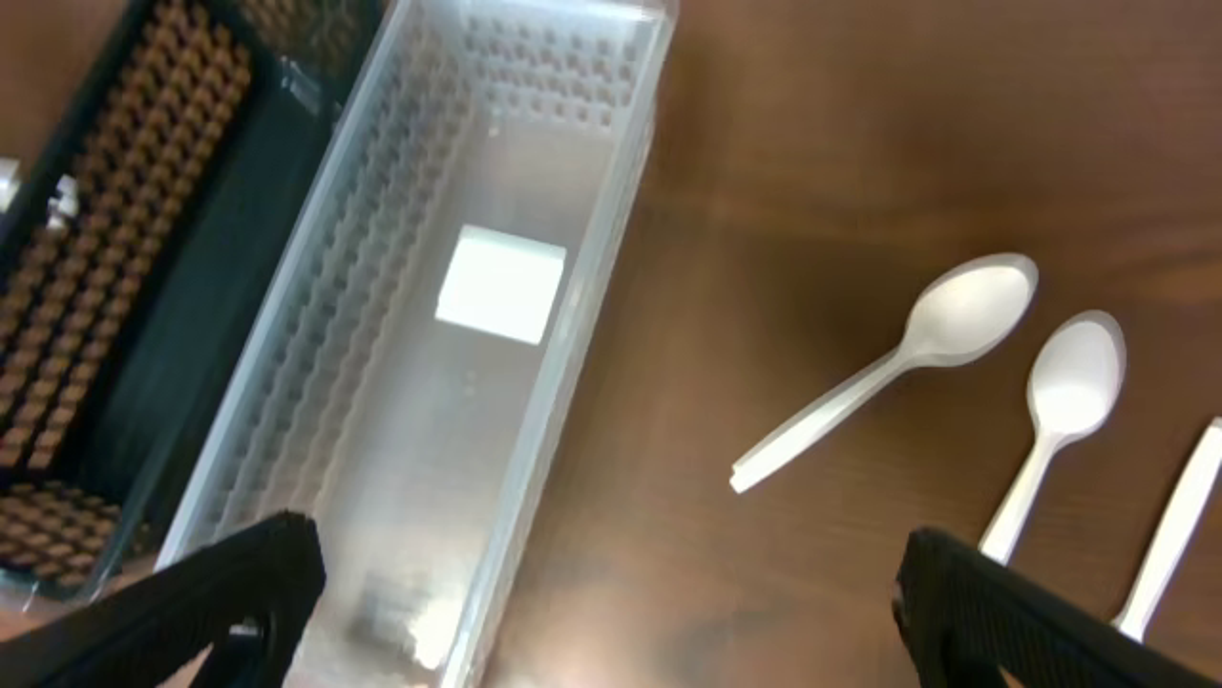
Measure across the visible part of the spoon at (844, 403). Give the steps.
True span ≈ 18.6 cm
Opposite edges: (733, 487), (1032, 263)
Apparent span = √((1032 - 733)² + (487 - 263)²) = 374 px
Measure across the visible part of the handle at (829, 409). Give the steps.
True span ≈ 10.3 cm
Opposite edges: (732, 483), (900, 357)
Apparent span = √((900 - 732)² + (483 - 357)²) = 210 px
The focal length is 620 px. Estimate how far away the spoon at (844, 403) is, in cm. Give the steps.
Depth = focal length × true span / apparent span = 620 × 18.6 / 374 = 30.8 cm
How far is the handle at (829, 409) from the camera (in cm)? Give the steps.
Depth = focal length × true span / apparent span = 620 × 10.3 / 210 = 30.4 cm
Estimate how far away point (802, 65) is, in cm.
34.4
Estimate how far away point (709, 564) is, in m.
0.291
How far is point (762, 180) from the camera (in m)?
0.332
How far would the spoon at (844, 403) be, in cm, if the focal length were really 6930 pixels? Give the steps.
Depth = focal length × true span / apparent span = 6930 × 18.6 / 374 = 344.6 cm
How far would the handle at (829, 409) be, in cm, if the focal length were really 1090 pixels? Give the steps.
Depth = focal length × true span / apparent span = 1090 × 10.3 / 210 = 53.5 cm
